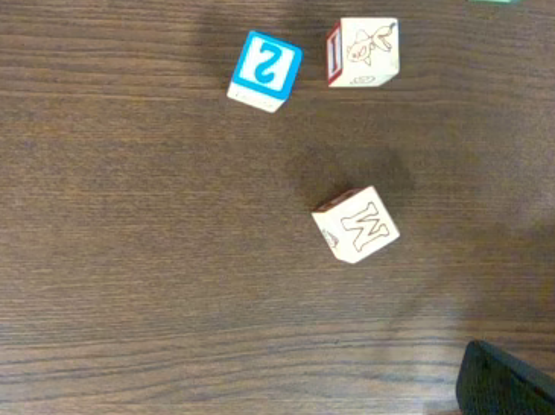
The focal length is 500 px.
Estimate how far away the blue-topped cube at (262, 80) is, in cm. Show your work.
Actual size ≈ 3.6 cm
Edges: (253, 105), (277, 39)
Size in the image = √((277 − 253)² + (105 − 39)²) = 70 px
Distance from the camera = focal length × actual size ÷ size in the image = 500 × 3.6 ÷ 70 = 25.7 cm
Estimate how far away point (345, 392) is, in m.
0.28
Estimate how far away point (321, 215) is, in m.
0.26
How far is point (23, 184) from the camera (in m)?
0.27
